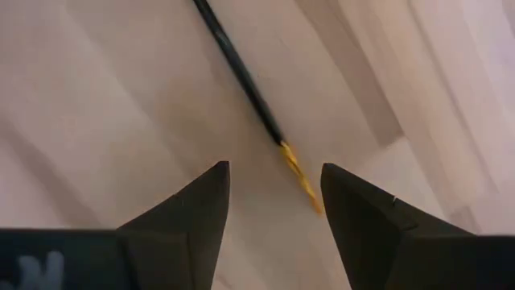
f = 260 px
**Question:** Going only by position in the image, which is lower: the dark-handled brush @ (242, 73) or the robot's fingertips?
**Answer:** the robot's fingertips

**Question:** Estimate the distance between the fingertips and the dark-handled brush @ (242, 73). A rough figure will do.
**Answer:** around 51 mm

